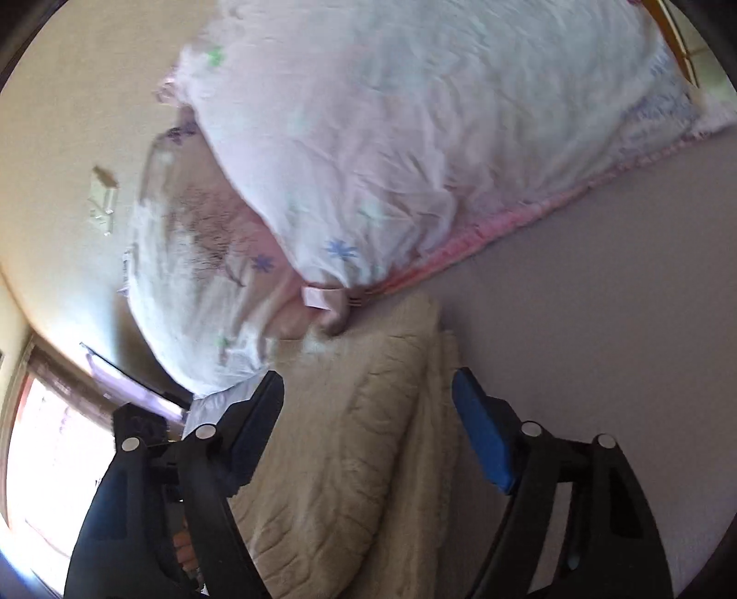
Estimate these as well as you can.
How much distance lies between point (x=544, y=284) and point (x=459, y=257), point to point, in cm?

7.8 cm

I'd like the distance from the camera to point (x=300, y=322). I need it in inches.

12.3 in

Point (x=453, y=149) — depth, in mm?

141 mm

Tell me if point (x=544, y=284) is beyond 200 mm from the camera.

no

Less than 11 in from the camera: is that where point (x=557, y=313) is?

yes

